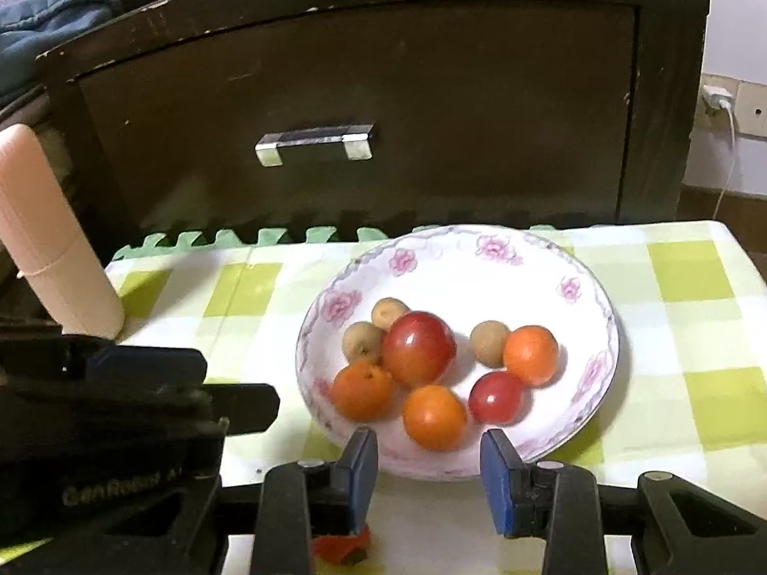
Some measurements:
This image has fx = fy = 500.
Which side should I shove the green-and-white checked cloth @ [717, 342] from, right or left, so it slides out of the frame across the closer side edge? left
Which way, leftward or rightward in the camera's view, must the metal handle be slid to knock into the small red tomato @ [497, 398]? rightward
